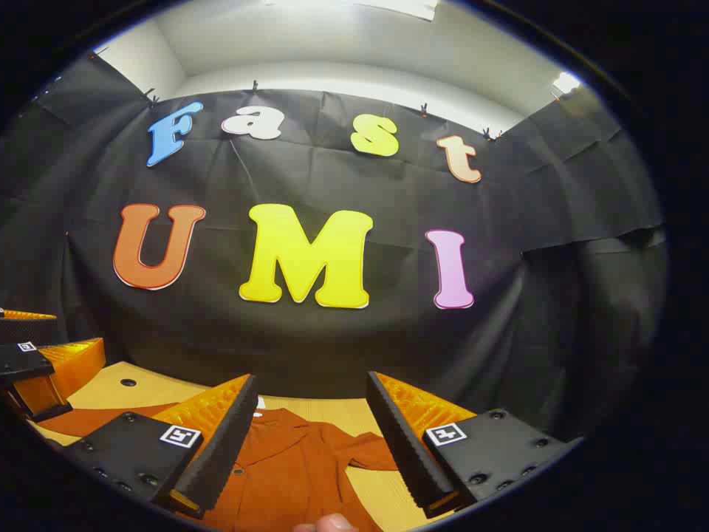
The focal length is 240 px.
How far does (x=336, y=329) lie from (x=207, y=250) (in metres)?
0.445

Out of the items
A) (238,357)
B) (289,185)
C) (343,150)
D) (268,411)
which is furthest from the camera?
(343,150)

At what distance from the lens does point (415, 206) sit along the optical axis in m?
0.801

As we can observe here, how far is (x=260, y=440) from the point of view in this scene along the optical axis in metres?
0.346

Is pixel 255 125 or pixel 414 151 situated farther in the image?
pixel 414 151

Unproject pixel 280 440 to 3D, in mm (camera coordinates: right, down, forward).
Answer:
(-139, 431, 364)

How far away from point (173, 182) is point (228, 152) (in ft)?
0.730

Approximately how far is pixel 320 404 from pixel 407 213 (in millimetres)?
746

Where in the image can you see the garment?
[289, 465]

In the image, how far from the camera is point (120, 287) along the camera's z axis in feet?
1.480

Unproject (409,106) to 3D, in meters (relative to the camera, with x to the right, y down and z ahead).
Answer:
(0.341, -0.949, 0.967)

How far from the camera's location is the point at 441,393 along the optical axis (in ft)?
2.373

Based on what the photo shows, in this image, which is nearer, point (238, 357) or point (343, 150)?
point (238, 357)

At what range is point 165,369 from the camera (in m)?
0.500

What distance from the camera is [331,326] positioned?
62.7cm

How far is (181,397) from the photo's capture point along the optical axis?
43.1 centimetres

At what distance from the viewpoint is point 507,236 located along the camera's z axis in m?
0.882

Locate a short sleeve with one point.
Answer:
(367, 451)

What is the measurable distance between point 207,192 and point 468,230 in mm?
931
